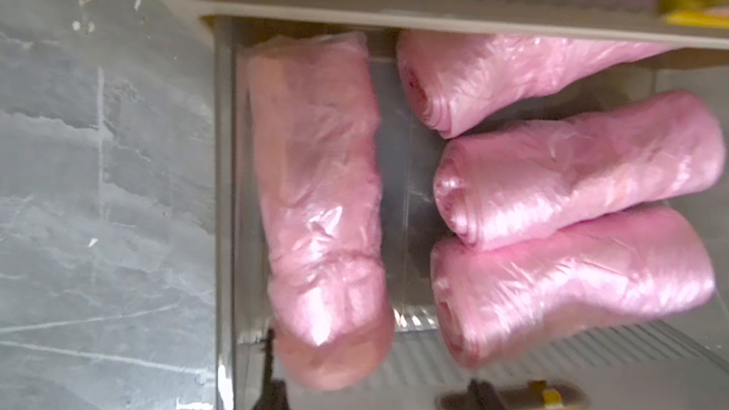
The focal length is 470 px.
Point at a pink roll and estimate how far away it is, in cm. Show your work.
Location: (534, 177)
Endpoints: (436, 203), (722, 134)
Span in pixels = sqrt((722 - 436)^2 + (203 - 134)^2) = 294 px
Actual span ≈ 10.2 cm
Distance from the camera = focal length * actual span / span in pixels = 470 * 10.2 / 294 = 16.3 cm
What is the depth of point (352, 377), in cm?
14.4
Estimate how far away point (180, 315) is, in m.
0.178
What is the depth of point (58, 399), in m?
0.170
